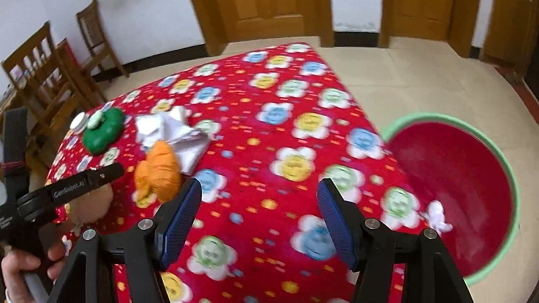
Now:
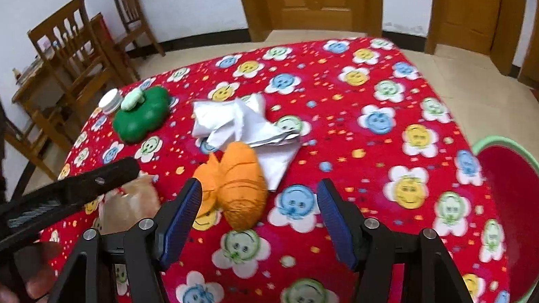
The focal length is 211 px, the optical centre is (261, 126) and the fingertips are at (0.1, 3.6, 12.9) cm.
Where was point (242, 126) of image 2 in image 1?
[162, 129]
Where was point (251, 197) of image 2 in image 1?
[167, 176]
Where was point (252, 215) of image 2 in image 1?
[170, 189]
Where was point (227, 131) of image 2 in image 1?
[156, 134]
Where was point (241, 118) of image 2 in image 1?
[161, 123]
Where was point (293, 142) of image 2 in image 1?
[201, 138]
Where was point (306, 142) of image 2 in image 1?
[215, 138]
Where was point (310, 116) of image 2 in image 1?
[220, 118]
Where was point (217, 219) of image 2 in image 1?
[154, 199]
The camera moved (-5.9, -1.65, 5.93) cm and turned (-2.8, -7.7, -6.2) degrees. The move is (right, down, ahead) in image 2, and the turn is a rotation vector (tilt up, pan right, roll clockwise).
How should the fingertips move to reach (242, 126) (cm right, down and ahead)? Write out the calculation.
Match in image 1: (162, 129)
Lens distortion: too large to triangulate
Depth by eye ≈ 15.9 cm
Right of the camera = (x - centre x) × depth / focal length = (242 - 261) × 15.9 / 211 = -1.4 cm
Down from the camera = (y - centre y) × depth / focal length = (126 - 126) × 15.9 / 211 = 0.0 cm
Offset = (right, down, depth) - fingertips = (-1.4, 0.0, 15.9) - (0.1, 3.6, 12.9) = (-1.5, -3.6, 3.0) cm
Between the fingers? no
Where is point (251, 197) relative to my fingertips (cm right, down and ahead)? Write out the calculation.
Match in image 1: (167, 176)
Lens distortion: too large to triangulate
Depth by eye ≈ 12.8 cm
Right of the camera ≈ -0.7 cm
Down from the camera ≈ 4.5 cm
Offset = (right, down, depth) - fingertips = (-0.7, 4.5, 12.8) - (0.1, 3.6, 12.9) = (-0.8, 0.9, -0.1) cm
Between the fingers? yes
